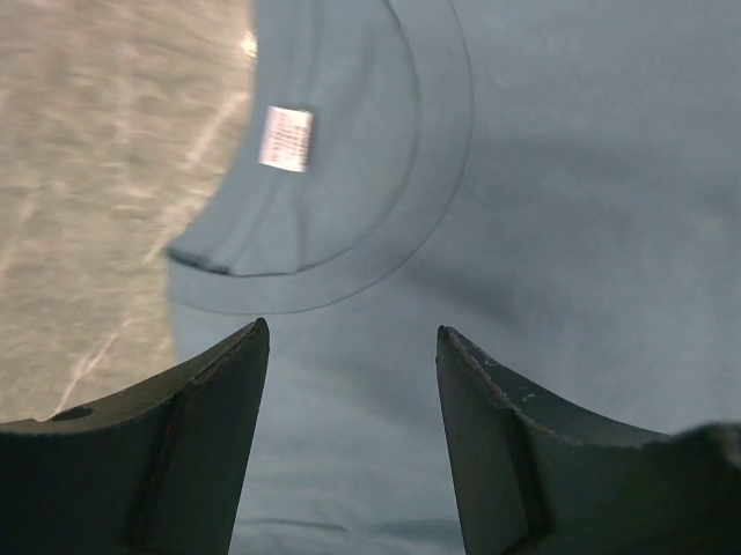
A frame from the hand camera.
Q: Is the small white tag at pixel (286,138) too wide to fit between the fingers when they open to 3.9 cm? Return JSON.
A: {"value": false}
Q: Taking the small white tag at pixel (286,138) as the fixed target, in which direction, right or left, must the blue t-shirt at pixel (521,182) travel within the frame? Return JSON.
A: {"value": "left"}
